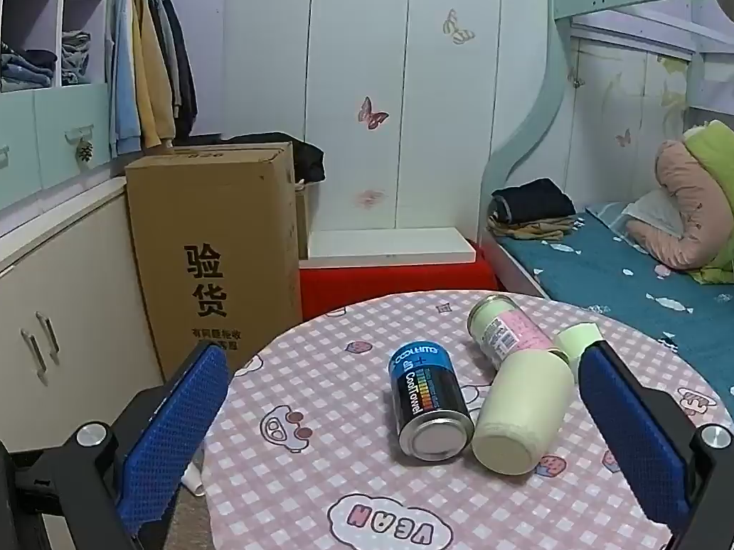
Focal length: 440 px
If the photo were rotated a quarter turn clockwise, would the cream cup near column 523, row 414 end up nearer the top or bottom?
Bottom
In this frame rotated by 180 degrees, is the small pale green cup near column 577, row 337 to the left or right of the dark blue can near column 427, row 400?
Left
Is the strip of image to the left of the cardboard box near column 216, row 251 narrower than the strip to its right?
Yes
